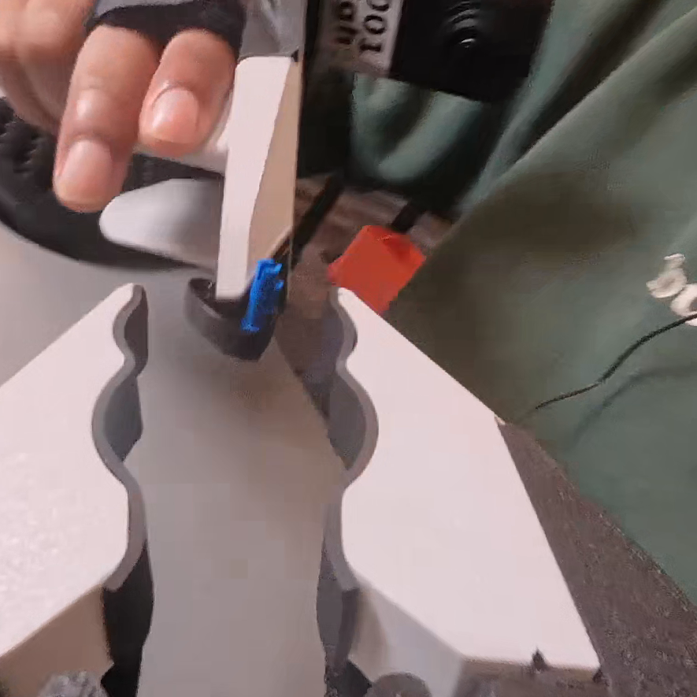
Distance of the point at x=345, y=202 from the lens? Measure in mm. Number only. 3699
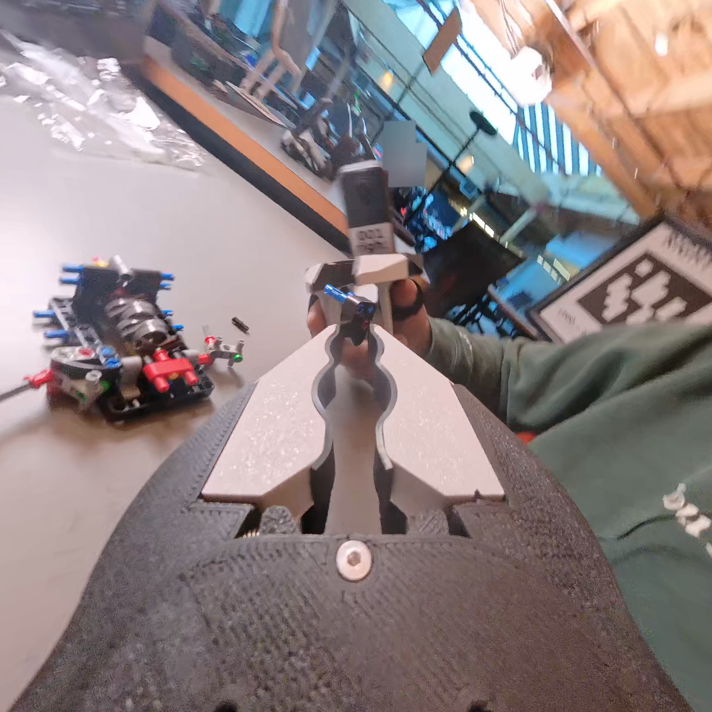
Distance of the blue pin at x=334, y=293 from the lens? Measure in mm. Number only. 143
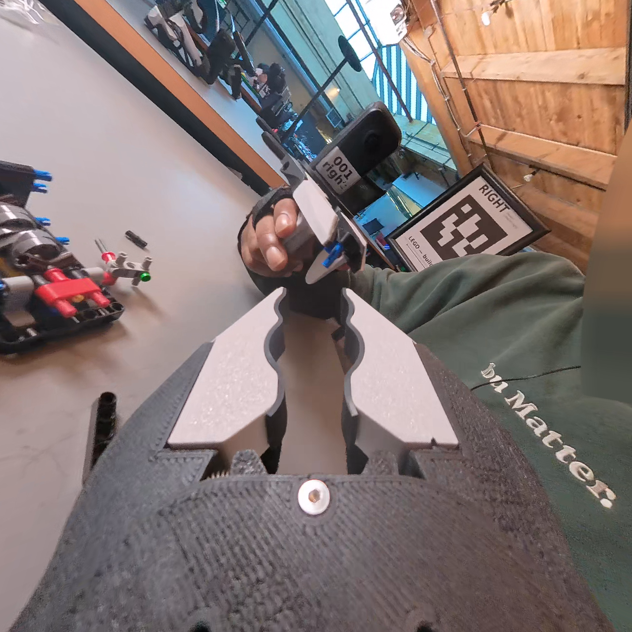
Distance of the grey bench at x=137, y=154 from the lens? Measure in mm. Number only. 312
